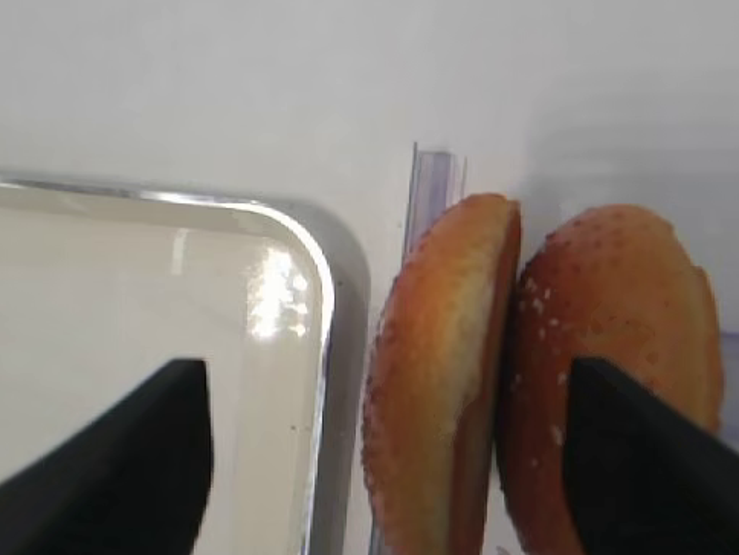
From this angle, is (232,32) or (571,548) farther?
(232,32)

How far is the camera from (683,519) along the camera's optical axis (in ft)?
0.261

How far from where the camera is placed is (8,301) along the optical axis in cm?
25.8

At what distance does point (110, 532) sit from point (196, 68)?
19.5 centimetres

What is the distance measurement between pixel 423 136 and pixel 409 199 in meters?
0.021

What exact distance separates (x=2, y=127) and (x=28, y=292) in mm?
57

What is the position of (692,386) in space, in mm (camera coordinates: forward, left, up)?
(141, -61, -20)

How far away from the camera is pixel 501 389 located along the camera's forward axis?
0.178 metres

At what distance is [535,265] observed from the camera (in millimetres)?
183

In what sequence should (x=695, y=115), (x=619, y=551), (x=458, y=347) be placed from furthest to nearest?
(x=695, y=115), (x=458, y=347), (x=619, y=551)

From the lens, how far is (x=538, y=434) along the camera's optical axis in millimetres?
160

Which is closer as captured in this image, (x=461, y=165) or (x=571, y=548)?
(x=571, y=548)

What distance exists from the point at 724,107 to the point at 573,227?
8.8cm

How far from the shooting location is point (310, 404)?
24.7 centimetres

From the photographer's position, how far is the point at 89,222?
0.254m

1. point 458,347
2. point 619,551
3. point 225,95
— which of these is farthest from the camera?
point 225,95

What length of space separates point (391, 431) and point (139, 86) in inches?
6.43

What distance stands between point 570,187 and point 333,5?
0.318 ft

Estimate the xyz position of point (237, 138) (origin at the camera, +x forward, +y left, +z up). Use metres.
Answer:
(0.249, 0.044, 0.047)

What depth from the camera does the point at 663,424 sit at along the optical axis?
9.4 cm

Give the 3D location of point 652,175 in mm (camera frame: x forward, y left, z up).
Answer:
(231, -89, 32)

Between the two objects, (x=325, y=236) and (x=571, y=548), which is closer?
(x=571, y=548)

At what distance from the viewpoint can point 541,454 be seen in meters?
0.158
